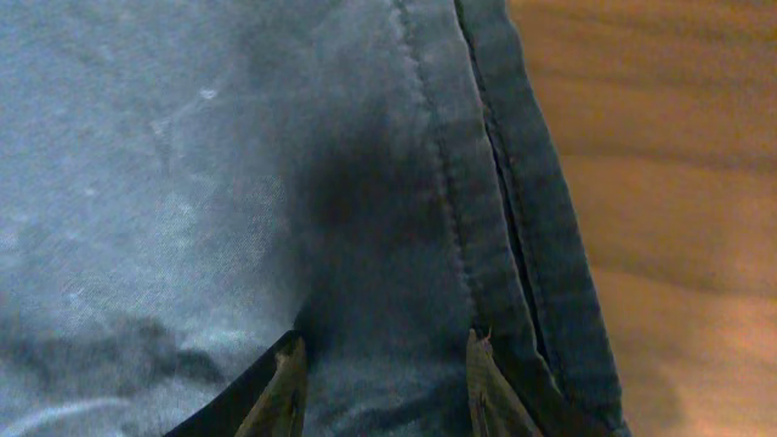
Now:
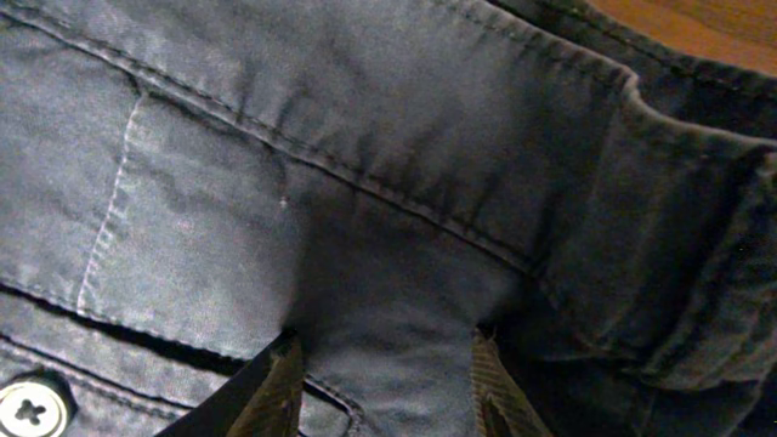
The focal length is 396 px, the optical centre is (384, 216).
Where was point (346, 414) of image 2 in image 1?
out of view
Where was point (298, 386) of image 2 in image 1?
on the gripper
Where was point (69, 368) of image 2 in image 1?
out of view
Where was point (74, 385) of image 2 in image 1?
out of view
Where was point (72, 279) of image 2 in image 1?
out of view
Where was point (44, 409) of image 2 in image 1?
out of view
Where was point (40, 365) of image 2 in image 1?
out of view
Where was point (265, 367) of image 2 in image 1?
on the gripper
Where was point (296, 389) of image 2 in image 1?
on the gripper
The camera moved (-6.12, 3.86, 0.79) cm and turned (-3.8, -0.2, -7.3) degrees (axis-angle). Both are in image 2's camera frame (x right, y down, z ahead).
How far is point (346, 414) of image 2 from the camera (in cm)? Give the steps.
Same point in image 1: out of view, so can't triangulate
Estimated depth ~ 10.6 cm
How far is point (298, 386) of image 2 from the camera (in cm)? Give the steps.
Same point in image 1: it moves with the camera, so can't triangulate
Estimated depth ~ 9.4 cm
